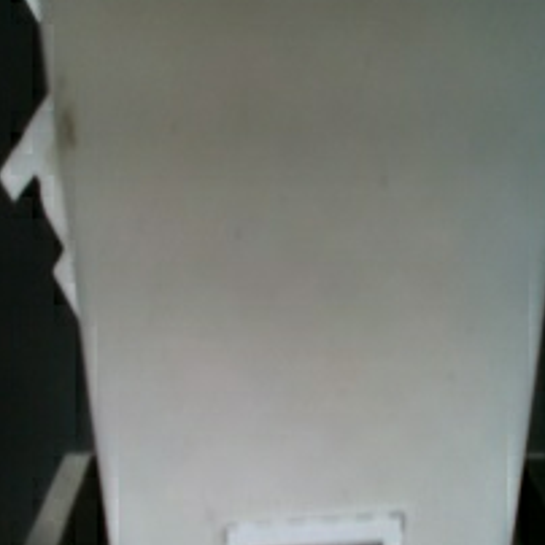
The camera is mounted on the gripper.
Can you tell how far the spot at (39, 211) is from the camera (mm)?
Approximately 223 millimetres.
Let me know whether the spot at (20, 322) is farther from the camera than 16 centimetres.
yes
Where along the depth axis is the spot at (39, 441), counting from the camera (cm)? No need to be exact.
About 26 centimetres.
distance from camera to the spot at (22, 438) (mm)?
257 millimetres from the camera.
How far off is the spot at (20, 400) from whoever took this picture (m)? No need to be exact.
0.25 metres or so.
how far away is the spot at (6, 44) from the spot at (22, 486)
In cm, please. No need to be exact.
Roughly 15 centimetres in a straight line.
